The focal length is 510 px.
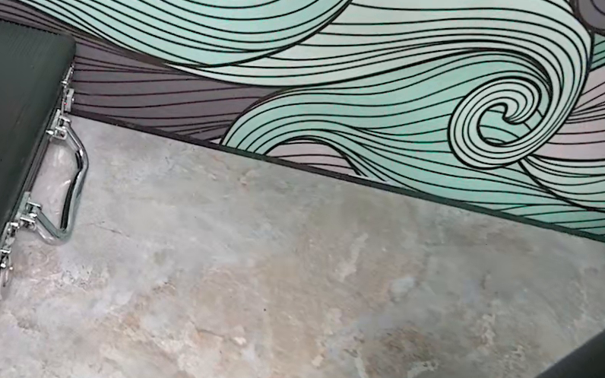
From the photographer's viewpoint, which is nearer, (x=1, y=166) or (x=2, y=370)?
(x=2, y=370)

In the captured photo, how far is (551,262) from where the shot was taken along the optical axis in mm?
586

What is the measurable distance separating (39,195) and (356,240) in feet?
0.900

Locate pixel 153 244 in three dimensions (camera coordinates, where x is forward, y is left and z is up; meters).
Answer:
(0.374, 0.112, -0.040)

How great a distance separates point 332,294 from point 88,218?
19.5 centimetres

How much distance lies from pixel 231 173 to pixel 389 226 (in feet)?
0.500

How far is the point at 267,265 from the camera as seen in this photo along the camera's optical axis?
41.1 centimetres

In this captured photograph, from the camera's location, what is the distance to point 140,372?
29.6cm

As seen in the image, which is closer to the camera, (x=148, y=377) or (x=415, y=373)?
(x=148, y=377)

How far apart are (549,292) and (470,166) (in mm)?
146

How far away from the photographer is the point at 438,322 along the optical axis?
44.7 centimetres

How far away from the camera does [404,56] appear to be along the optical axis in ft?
1.783

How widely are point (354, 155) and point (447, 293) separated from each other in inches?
6.80

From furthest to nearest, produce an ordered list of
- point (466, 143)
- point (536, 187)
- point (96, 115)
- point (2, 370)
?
1. point (536, 187)
2. point (466, 143)
3. point (96, 115)
4. point (2, 370)

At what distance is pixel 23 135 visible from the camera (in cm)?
31.3

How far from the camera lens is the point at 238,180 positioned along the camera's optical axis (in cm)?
47.9

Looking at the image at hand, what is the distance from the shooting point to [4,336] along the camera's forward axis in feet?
0.879

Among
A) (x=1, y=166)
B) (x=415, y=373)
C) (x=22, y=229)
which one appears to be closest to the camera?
(x=1, y=166)

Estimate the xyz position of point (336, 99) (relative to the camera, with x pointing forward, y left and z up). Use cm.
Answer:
(55.1, -2.8, 8.5)

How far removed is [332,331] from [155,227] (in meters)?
0.147

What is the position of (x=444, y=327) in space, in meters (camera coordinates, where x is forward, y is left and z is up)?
(0.446, -0.100, -0.099)

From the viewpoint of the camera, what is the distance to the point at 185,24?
1.545 ft

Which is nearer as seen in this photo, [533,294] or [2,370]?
[2,370]
